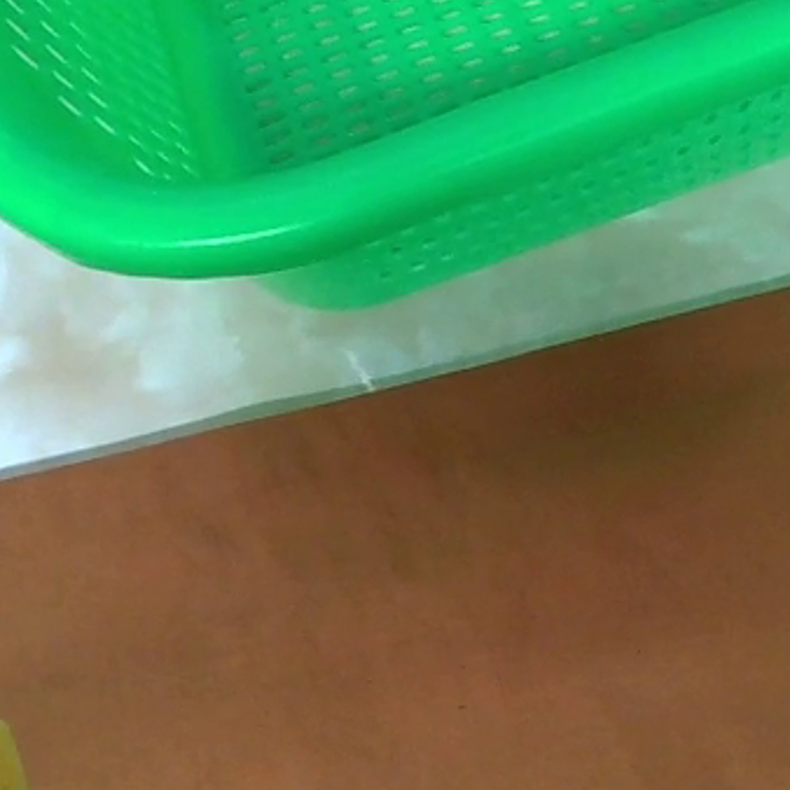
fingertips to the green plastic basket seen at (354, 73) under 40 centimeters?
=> yes
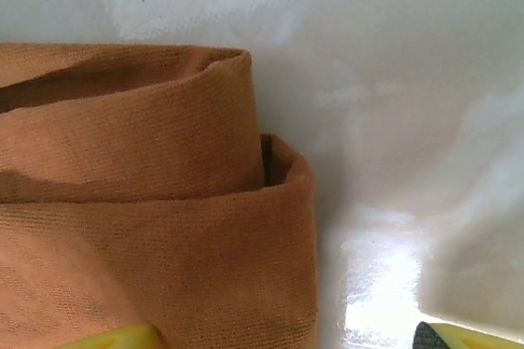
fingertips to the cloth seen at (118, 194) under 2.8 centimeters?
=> no
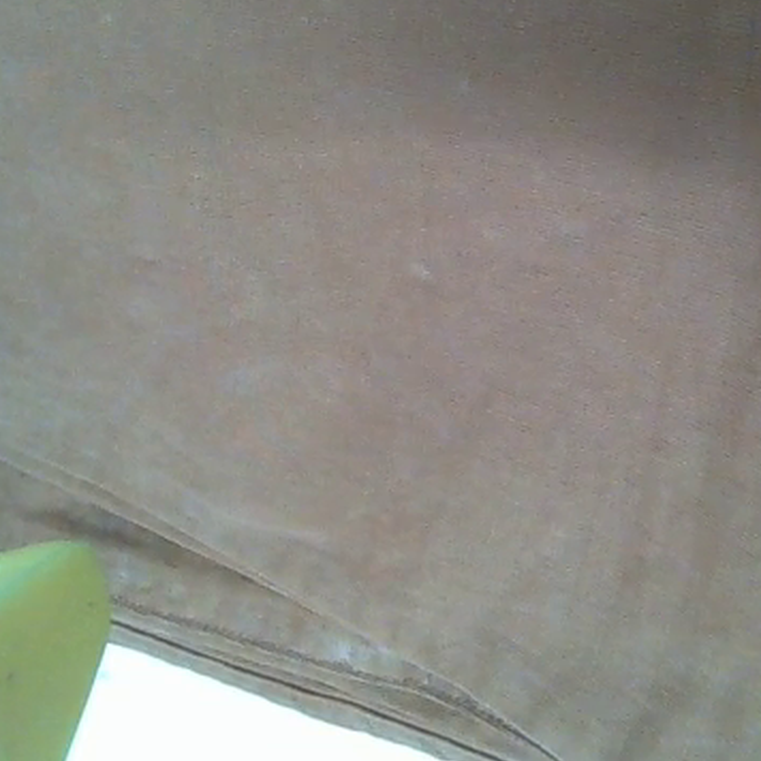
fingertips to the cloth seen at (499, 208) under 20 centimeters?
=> yes
